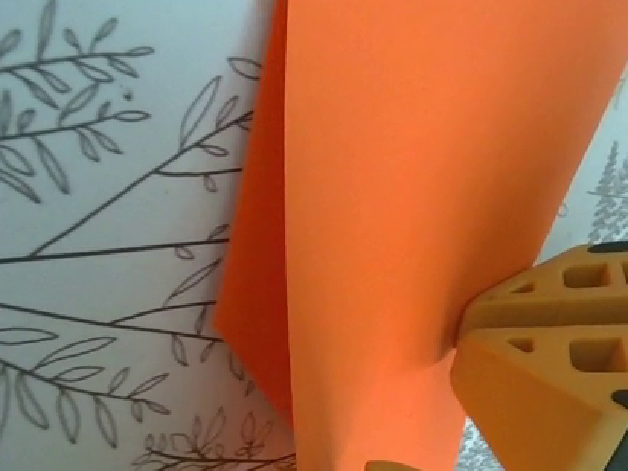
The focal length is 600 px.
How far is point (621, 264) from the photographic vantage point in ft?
0.448

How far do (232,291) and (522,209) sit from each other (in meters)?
0.080

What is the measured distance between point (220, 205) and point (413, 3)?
4.0 cm

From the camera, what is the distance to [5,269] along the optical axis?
0.062 meters

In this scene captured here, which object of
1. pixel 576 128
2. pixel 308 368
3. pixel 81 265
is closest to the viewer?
pixel 81 265

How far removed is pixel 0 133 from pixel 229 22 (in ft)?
0.091

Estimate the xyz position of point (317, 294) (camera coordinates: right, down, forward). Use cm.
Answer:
(0.1, 0.9, 9.1)

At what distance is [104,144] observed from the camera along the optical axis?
0.213 feet

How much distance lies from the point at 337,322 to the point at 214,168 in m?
0.035

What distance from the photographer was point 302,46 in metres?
0.077

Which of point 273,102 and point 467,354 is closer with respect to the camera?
point 273,102

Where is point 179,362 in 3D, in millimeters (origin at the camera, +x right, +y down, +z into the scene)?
(-19, 18, 83)

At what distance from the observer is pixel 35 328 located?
6.6 cm

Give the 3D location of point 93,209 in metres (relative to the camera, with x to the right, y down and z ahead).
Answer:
(-0.024, -0.003, 0.066)

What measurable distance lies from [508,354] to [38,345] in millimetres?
86

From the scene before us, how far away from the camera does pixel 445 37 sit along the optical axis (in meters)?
0.095

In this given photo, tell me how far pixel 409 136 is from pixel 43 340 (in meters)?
0.061

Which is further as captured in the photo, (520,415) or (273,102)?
(520,415)

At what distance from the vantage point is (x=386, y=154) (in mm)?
94

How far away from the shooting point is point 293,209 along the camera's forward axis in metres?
0.084

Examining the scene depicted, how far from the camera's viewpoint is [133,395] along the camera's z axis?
0.079m

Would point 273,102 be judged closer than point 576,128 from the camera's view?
Yes

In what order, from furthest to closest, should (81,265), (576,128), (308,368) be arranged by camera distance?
(576,128) > (308,368) > (81,265)
